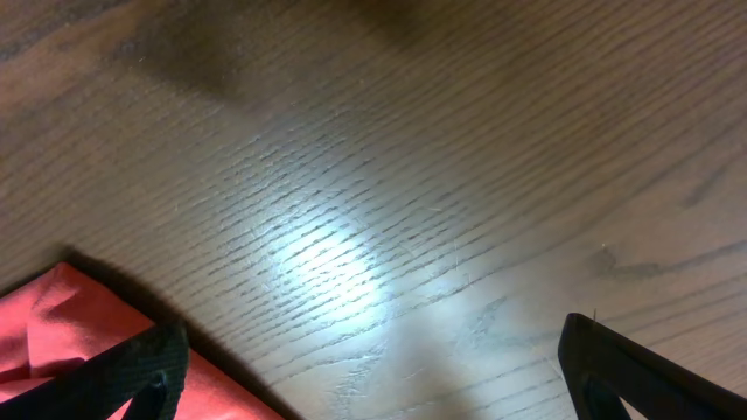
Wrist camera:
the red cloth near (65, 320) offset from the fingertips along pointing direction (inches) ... 2.0
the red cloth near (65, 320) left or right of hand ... left
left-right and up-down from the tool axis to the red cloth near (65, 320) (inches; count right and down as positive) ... (-5.0, 1.4)
